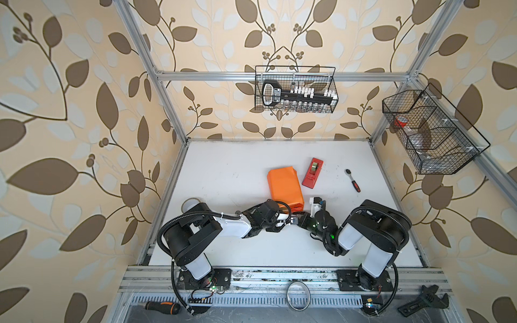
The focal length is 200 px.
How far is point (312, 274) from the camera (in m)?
0.769
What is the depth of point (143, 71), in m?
0.884
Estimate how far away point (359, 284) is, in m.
0.729
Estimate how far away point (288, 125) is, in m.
1.180
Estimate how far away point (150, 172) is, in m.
0.933
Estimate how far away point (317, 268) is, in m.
0.785
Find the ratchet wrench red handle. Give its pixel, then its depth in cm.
(348, 171), 106.0 cm
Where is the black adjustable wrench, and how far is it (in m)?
(429, 298), 0.707 m
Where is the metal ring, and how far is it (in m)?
(298, 293), 0.729 m
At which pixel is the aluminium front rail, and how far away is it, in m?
(145, 287), 0.740 m
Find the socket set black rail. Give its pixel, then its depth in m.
(300, 98), 0.855 m
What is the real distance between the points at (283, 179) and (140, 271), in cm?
70.5
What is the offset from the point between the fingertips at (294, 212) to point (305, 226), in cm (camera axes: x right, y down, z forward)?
3.3, 3.1, -9.4
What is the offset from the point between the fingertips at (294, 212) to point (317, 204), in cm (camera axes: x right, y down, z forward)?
8.6, -5.7, -8.1
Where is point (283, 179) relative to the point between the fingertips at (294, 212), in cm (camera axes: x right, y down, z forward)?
-4.4, -14.8, 5.7
